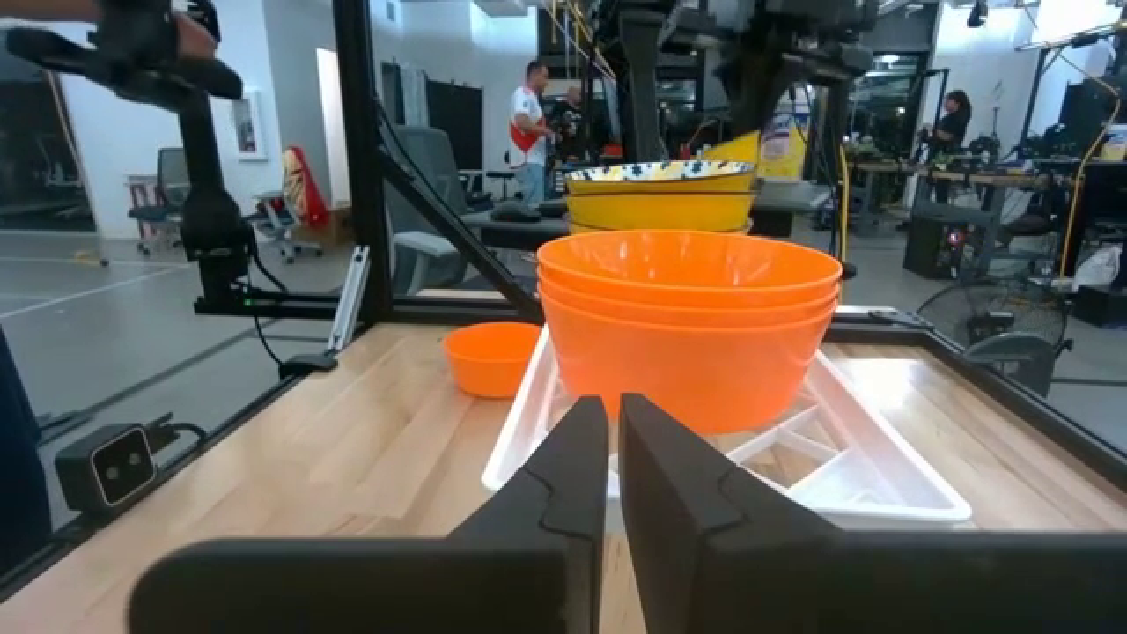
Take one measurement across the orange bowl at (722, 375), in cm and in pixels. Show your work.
Real size ≈ 8.5 cm
Edge pixels: (559, 361), (806, 372)
Size in the image = sqrt((806 - 559)^2 + (372 - 361)^2) = 247 px
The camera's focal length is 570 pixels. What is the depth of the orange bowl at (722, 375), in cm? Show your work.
Distance = focal length * real size / size in the image = 570 * 8.5 / 247 = 19.6 cm
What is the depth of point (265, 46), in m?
4.79
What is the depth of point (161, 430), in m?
0.43
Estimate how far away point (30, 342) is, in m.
3.15
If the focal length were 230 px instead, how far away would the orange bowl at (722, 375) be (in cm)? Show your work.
Distance = focal length * real size / size in the image = 230 * 8.5 / 247 = 7.9 cm
